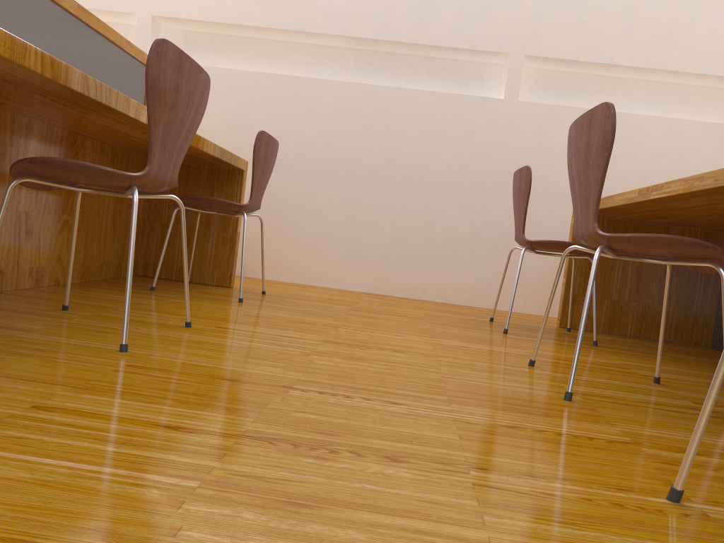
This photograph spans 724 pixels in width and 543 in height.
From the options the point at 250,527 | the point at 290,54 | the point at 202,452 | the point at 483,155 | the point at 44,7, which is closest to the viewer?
the point at 250,527

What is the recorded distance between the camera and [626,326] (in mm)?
3037

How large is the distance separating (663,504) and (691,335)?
2469mm

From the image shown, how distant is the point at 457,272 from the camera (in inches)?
144

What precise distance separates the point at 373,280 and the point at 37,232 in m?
1.96

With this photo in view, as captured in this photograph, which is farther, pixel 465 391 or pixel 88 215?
pixel 88 215

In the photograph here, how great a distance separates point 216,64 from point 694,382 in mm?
3226

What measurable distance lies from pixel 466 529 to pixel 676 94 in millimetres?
3769

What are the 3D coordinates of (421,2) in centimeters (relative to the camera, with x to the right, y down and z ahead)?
(34, -155, 361)

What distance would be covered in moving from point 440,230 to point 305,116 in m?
1.03

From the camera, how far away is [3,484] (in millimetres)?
660

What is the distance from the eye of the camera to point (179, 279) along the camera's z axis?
298cm

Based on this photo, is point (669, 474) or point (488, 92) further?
point (488, 92)

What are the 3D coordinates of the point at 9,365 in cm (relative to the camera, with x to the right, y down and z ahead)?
(-64, 17, 113)

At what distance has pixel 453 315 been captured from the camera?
3.00 m

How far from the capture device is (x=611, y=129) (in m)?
1.41

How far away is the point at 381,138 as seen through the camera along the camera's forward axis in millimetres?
3653

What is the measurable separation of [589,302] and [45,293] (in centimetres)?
168

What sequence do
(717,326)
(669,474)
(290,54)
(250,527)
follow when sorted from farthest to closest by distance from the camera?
(290,54)
(717,326)
(669,474)
(250,527)

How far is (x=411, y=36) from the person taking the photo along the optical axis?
362 centimetres

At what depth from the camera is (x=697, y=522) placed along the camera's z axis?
31.4 inches

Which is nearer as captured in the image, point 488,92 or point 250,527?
point 250,527

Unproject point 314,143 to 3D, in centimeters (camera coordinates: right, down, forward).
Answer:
(-28, -75, 368)
